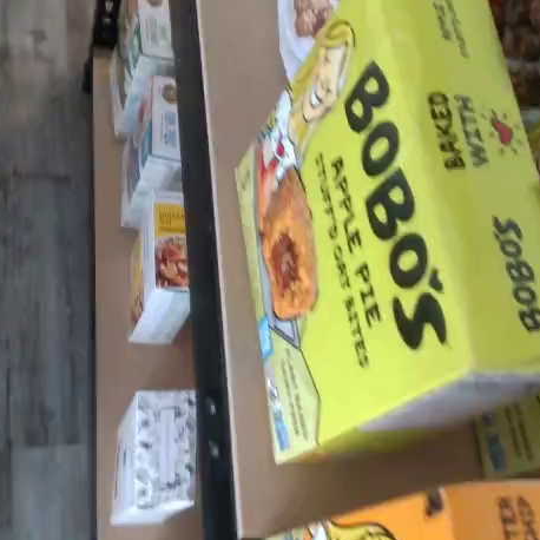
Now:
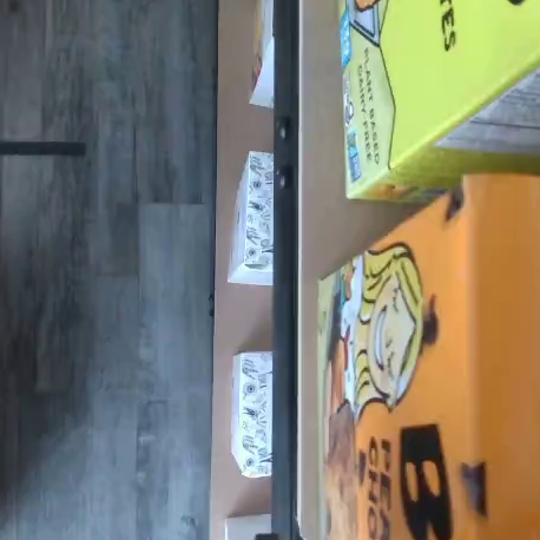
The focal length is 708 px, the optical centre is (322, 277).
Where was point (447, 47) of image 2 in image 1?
[362, 365]
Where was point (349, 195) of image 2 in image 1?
[278, 460]
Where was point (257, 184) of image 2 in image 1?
[145, 423]
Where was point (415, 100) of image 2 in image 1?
[338, 396]
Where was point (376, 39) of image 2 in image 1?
[297, 344]
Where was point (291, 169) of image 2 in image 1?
[224, 439]
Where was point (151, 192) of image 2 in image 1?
[25, 437]
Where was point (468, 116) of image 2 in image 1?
[385, 414]
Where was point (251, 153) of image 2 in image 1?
[138, 394]
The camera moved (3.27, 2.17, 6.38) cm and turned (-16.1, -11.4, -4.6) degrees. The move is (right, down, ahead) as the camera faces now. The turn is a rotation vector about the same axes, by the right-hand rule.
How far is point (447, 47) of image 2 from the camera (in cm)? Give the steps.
Same point in image 1: (362, 365)
Lens distortion: small
Without the rotation = (362, 365) rotated by (16.1, 11.4, 4.6) degrees = (509, 173)
Parallax in y = 173 − 47 = 126 px
Pixels from centre = 173 − 277 = -104 px
Depth = (focal length × move down − pixels from centre × move ahead) ÷ parallax = (708 × 2.17 − (-104) × 6.38) ÷ 126 = (1536.36 − (-663.52)) ÷ 126 = 2199.88 ÷ 126 = 17.5 cm
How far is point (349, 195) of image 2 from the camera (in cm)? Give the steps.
Same point in image 1: (278, 460)
Lens distortion: small
Without the rotation = (278, 460) rotated by (16.1, 11.4, 4.6) degrees = (413, 259)
Parallax in x = 413 − 349 = 64 px
Pixels from centre = 413 − 322 = 91 px
Depth = (focal length × move right − pixels from centre × move ahead) ÷ parallax = (708 × 3.27 − 91 × 6.38) ÷ 64 = (2315.16 − 580.58) ÷ 64 = 1734.58 ÷ 64 = 27.1 cm
